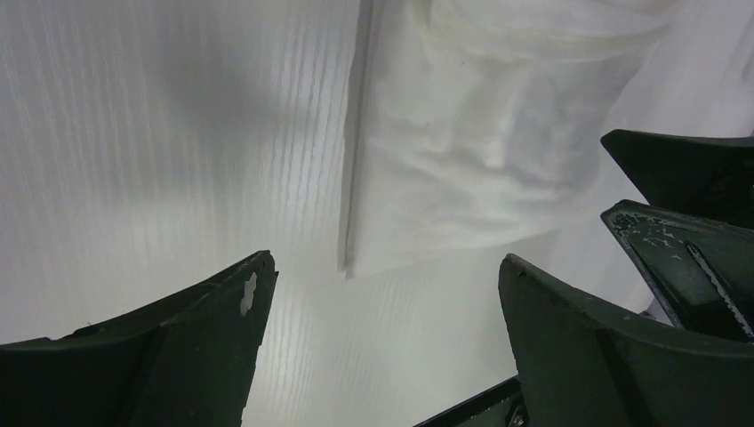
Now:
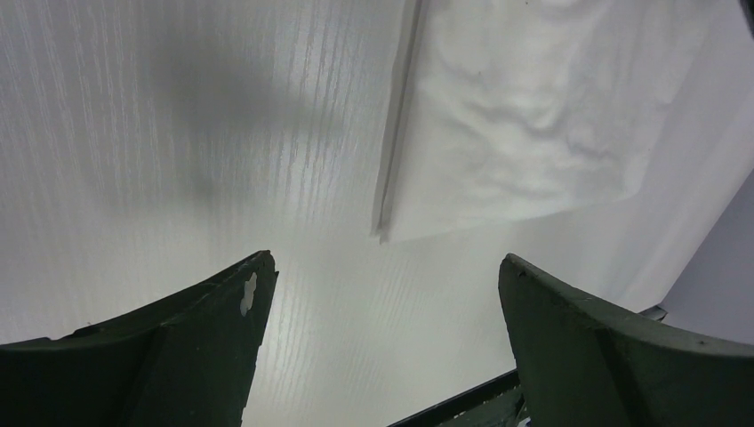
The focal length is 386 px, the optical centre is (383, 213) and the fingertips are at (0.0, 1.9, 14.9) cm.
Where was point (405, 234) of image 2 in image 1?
[369, 270]
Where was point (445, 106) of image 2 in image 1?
[397, 155]
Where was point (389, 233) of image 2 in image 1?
[354, 270]
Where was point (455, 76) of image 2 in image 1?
[403, 130]
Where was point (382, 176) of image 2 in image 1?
[344, 218]
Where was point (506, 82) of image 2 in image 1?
[453, 129]
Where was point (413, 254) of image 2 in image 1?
[381, 285]
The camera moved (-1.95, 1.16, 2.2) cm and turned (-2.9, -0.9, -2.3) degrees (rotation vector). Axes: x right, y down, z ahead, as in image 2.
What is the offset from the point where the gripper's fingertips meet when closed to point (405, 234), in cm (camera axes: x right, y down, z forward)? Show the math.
Same point in image 1: (369, 270)
Lens distortion: small
With the camera's turn undone = (369, 270) rotated by (2.9, 0.9, 2.3) degrees = (373, 250)
Shift in x = 373 − 405 = -32 px
Pixels from centre = 373 − 383 = -10 px
Depth = (focal length × move right − pixels from centre × move ahead) / shift = (386 × (-1.95) − (-10) × 2.2) / (-32) = (-752.7 − (-22)) / (-32) = -730.7 / (-32) = 22.8 cm
Right of the camera = (x − centre x) × depth / focal length = (405 − 383) × 22.8 / 386 = 1.3 cm
Down from the camera = (y − centre y) × depth / focal length = (234 − 213) × 22.8 / 386 = 1.2 cm
From the fingertips = (right, down, depth) − fingertips = (1.3, 1.2, 22.8) − (0.0, 1.9, 14.9) = (1.3, -0.7, 7.9) cm
Between the fingers? no
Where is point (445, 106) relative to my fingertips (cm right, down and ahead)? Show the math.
Same point in image 1: (397, 155)
Lens distortion: small
With the camera's turn undone = (397, 155) rotated by (2.9, 0.9, 2.3) degrees = (406, 136)
Shift in x = 406 − 445 = -39 px
Pixels from centre = 406 − 383 = 23 px
Depth = (focal length × move right − pixels from centre × move ahead) / shift = (386 × (-1.95) − 23 × 2.2) / (-39) = (-752.7 − 50.6) / (-39) = -803.3 / (-39) = 20.6 cm
Right of the camera = (x − centre x) × depth / focal length = (445 − 383) × 20.6 / 386 = 3.3 cm
Down from the camera = (y − centre y) × depth / focal length = (106 − 213) × 20.6 / 386 = -5.7 cm
From the fingertips = (right, down, depth) − fingertips = (3.3, -5.7, 20.6) − (0.0, 1.9, 14.9) = (3.3, -7.6, 5.7) cm
Between the fingers? no
